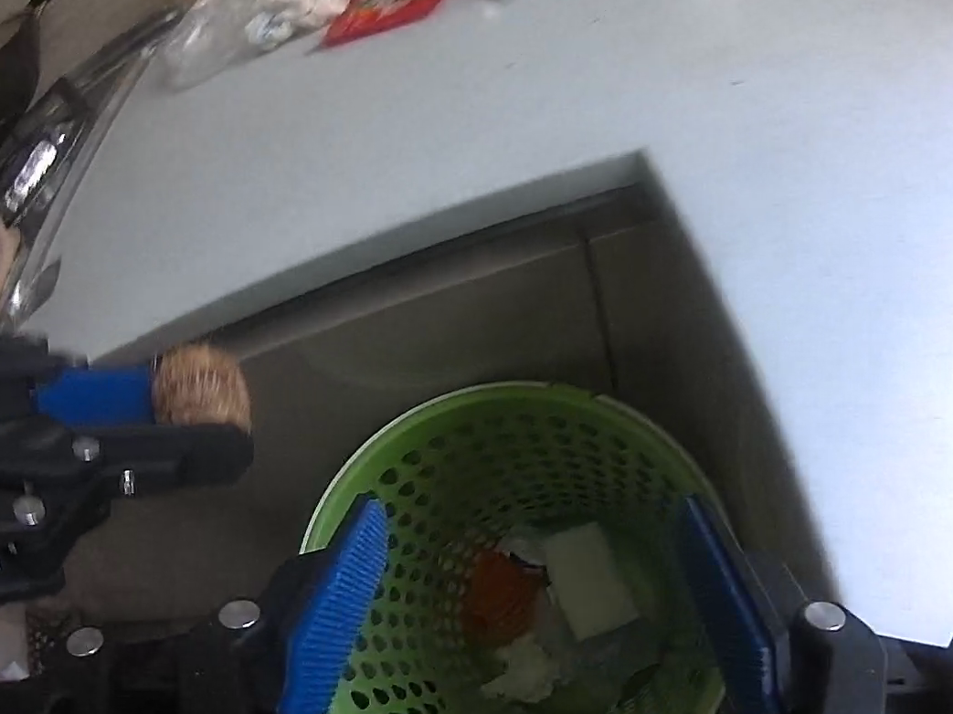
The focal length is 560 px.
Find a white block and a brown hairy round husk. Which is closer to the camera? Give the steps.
White block: at (590, 579), depth ≈ 49.5 cm
Brown hairy round husk: at (200, 388), depth ≈ 13.5 cm
Compare the depths: 13.5 < 49.5
Closer to the camera: brown hairy round husk
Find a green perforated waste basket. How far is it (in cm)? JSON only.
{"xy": [623, 437], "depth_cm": 33.7}
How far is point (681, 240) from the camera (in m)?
0.191
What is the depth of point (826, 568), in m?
0.127
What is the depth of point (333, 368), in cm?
30.9
